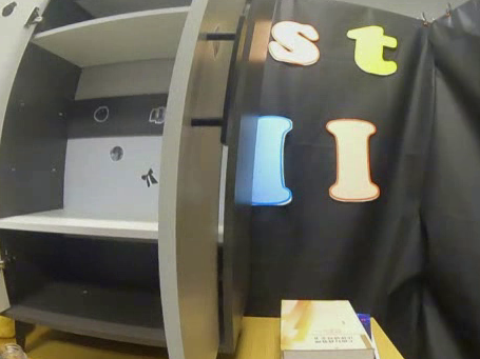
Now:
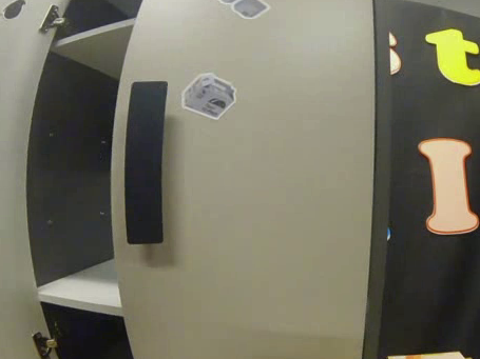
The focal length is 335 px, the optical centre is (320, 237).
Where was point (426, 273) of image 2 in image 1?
[330, 235]
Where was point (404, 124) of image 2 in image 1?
[315, 107]
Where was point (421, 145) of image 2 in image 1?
[328, 125]
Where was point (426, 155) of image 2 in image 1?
[333, 133]
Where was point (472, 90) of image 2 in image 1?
[384, 78]
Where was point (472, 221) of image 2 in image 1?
[372, 191]
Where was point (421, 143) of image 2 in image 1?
[328, 123]
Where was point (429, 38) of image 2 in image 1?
[351, 34]
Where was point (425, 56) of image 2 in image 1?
[343, 49]
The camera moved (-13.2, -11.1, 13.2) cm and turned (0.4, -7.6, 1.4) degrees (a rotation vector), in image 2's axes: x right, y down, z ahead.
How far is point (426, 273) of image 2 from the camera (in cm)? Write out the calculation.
Same point in image 1: (330, 235)
Lens distortion: too large to triangulate
Estimated depth ≈ 87.7 cm
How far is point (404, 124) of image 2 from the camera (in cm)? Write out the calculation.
Same point in image 1: (315, 107)
Lens distortion: too large to triangulate
Estimated depth ≈ 84.9 cm
